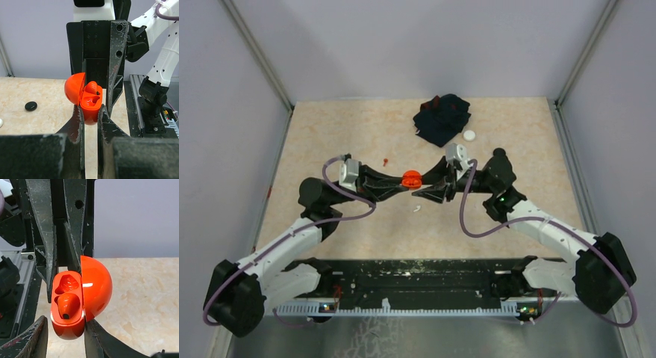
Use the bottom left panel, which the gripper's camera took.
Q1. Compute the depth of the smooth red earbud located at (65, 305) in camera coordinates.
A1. 121 millimeters.

